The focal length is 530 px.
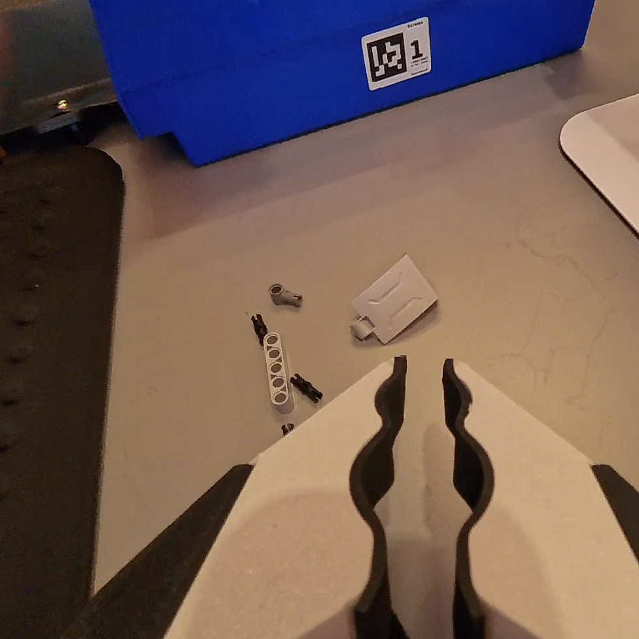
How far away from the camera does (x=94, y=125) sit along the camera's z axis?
0.41 m

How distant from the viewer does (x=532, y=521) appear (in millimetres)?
74

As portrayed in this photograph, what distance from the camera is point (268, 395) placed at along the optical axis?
0.24 metres

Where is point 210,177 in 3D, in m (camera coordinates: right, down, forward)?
(-0.058, -0.078, 0.351)

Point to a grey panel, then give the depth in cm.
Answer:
[397, 299], 23.8 cm

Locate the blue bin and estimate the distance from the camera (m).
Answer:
(305, 24), 0.313 m

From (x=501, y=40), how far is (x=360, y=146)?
4.35 inches

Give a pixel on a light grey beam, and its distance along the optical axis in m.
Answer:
(276, 371), 0.241 m

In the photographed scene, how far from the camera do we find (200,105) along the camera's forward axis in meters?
0.33

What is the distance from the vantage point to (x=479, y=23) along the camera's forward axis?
1.096 feet

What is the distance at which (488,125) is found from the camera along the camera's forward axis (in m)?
0.33

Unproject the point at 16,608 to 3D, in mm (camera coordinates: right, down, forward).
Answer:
(-97, 97, 181)

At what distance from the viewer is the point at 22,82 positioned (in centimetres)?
42.3

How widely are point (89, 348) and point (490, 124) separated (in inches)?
9.96

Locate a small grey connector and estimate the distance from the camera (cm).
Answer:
(283, 294), 26.5 cm

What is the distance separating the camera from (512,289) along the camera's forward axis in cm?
24.4
